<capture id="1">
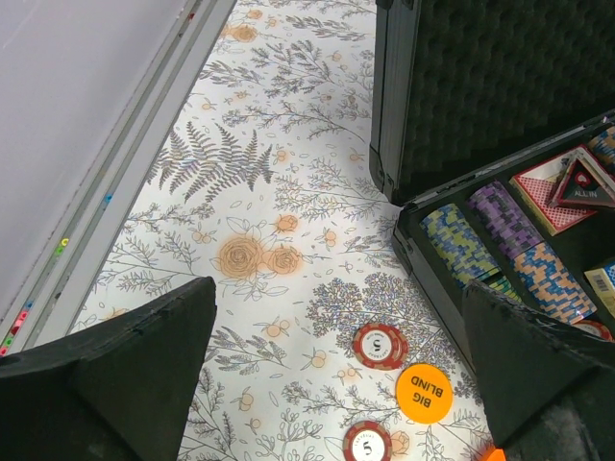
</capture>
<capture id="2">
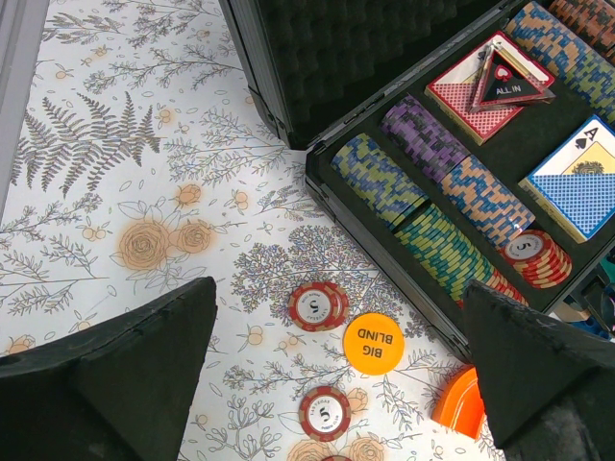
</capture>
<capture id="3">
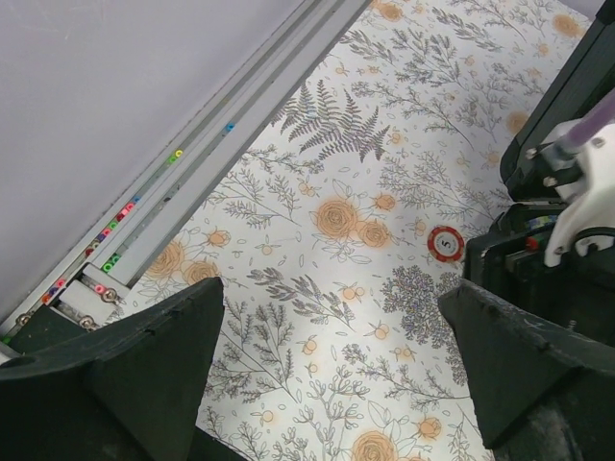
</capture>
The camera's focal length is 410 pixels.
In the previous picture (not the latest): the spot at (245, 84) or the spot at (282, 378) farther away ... The spot at (245, 84).
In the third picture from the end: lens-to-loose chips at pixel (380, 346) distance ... 35.9 cm.
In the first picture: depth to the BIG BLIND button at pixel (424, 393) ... 34.3 cm.
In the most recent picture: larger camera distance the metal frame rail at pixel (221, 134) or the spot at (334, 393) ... The metal frame rail at pixel (221, 134).
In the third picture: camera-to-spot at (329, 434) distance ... 35.1 cm.
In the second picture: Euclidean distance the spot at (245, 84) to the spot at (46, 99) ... 18.1 cm.
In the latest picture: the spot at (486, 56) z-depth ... 51.7 cm.
